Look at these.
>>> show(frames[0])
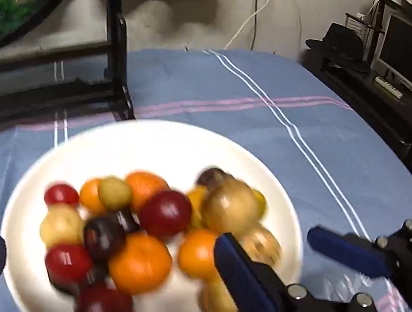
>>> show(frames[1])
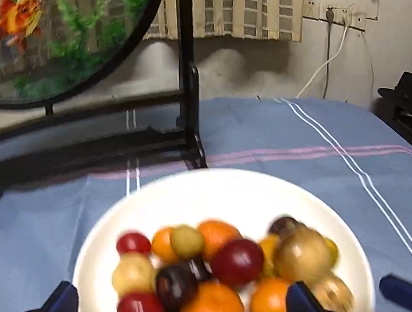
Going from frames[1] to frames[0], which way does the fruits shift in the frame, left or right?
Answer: left
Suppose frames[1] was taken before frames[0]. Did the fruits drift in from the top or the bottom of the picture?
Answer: the bottom
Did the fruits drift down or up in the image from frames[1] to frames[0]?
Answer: up
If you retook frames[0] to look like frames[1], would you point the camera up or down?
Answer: up
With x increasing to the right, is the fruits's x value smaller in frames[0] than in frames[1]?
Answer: yes
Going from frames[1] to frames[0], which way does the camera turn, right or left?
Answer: right
